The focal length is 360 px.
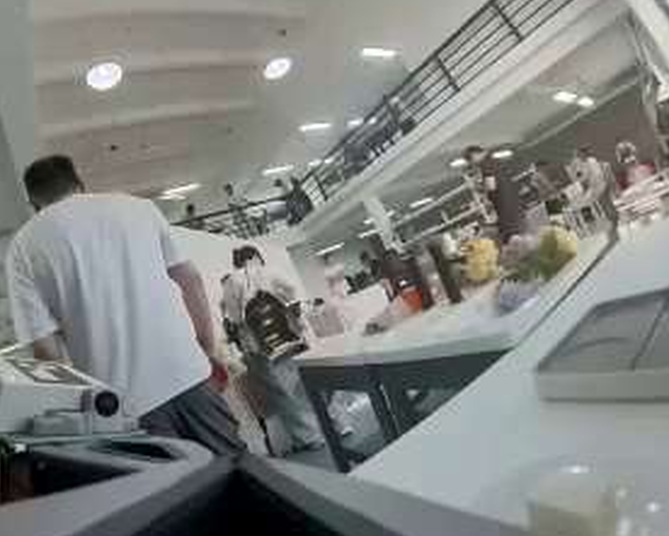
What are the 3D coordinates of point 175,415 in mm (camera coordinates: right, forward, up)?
(-452, 961, -444)

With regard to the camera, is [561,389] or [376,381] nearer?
[561,389]

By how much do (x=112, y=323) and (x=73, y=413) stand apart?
2.792ft

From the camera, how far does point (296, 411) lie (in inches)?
91.45

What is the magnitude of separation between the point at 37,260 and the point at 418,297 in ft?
3.997

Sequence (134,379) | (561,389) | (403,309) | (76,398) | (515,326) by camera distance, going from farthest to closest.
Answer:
(403,309), (134,379), (515,326), (561,389), (76,398)

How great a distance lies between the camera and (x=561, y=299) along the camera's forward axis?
2.528ft

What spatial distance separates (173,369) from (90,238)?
468mm

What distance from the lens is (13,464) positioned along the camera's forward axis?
0.444ft

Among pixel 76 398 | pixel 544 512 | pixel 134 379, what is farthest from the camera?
pixel 134 379

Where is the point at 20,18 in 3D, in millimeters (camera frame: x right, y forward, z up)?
(-1120, 902, 995)

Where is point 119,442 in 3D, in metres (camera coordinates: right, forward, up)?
(-0.121, 0.176, -0.104)

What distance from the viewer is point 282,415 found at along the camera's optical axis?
2362mm

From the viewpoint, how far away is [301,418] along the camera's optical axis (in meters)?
2.337

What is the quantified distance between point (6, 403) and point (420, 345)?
2.472 feet

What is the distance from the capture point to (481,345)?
668mm

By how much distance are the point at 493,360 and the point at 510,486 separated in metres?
0.377

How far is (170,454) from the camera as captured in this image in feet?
0.571

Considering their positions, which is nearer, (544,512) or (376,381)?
(544,512)

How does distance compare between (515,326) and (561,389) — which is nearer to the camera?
(561,389)

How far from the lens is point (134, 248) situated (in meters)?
0.991

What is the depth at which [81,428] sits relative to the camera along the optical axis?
0.578ft

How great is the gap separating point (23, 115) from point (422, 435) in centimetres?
206.6
